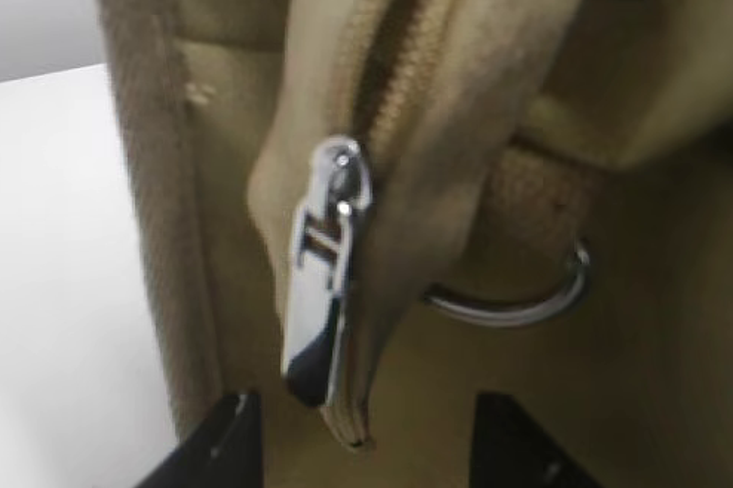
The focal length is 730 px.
Prompt: Teleop question: on the wrist feed, do I drive up or down to aim at the zipper @ [393, 31]?
(A) down
(B) up
Response: B

